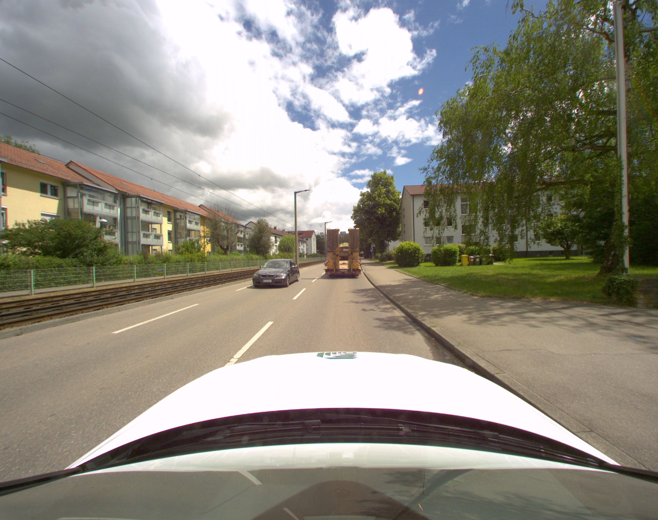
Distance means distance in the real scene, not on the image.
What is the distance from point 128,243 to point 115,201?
4.36m

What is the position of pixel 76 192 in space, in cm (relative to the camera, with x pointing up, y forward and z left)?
(616, 2317, 2425)

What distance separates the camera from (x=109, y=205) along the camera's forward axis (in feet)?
80.6

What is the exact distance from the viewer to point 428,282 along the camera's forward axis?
11804 millimetres

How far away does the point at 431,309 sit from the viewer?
252 inches

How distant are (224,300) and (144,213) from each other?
26.0 metres

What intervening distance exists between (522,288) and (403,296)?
382cm

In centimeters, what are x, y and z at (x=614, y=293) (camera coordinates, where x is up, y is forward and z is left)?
(-91, 648, -738)

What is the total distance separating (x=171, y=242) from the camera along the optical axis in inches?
1337

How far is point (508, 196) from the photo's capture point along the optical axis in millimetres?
9383

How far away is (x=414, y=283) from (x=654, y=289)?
23.0 ft

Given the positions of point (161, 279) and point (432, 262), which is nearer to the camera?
point (161, 279)

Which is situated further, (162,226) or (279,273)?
(162,226)

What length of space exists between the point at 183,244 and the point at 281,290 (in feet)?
76.3

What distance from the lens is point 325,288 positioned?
37.6 ft

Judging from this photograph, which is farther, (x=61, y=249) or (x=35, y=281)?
(x=61, y=249)

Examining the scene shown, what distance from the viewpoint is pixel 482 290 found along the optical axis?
8.45m

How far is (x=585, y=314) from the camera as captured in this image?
5.39m

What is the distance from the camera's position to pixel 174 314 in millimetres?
6480

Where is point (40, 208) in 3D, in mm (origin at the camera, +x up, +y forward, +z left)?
(4083, 20376, 24284)

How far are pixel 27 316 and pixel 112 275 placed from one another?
1157cm

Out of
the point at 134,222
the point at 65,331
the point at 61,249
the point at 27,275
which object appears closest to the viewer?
the point at 65,331

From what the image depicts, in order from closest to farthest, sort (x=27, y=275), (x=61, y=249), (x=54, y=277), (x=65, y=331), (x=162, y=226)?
(x=65, y=331) < (x=27, y=275) < (x=54, y=277) < (x=61, y=249) < (x=162, y=226)
